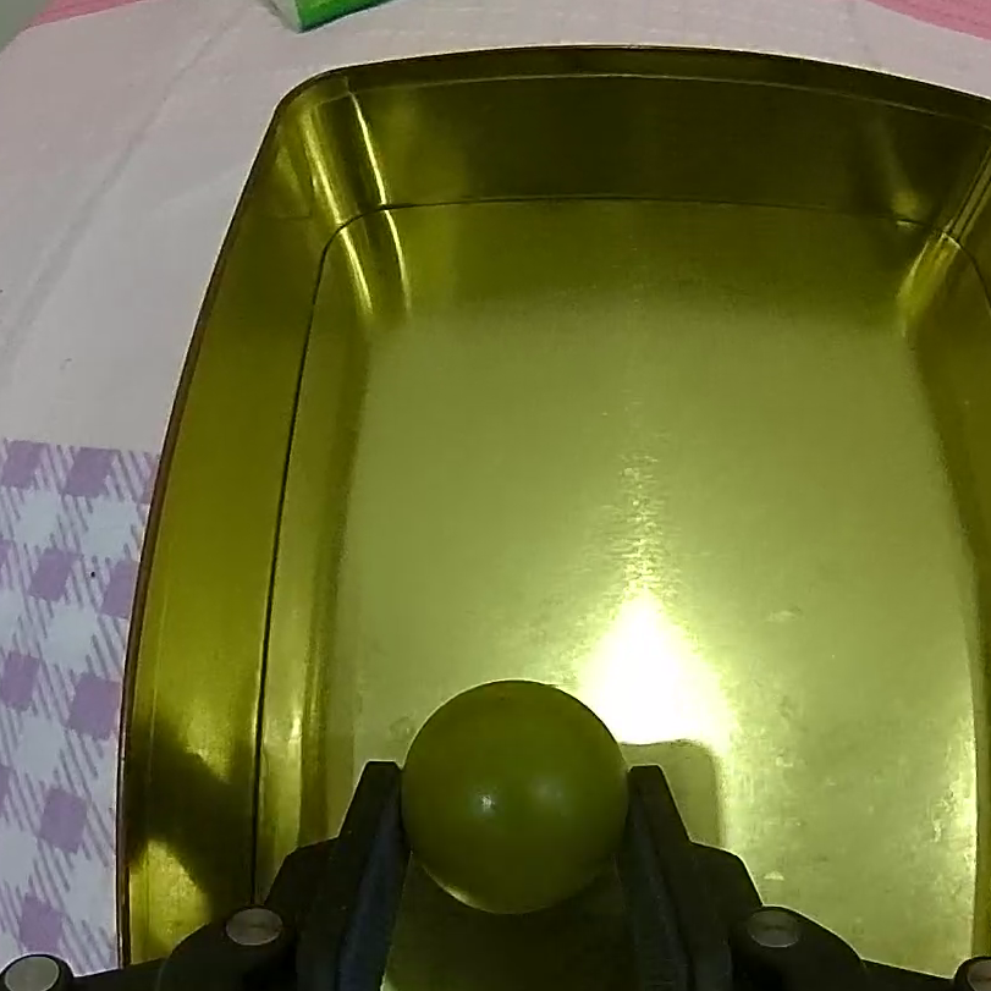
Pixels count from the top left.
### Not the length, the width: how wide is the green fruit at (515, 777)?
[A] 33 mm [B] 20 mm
A

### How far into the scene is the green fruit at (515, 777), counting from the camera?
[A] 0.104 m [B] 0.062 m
A

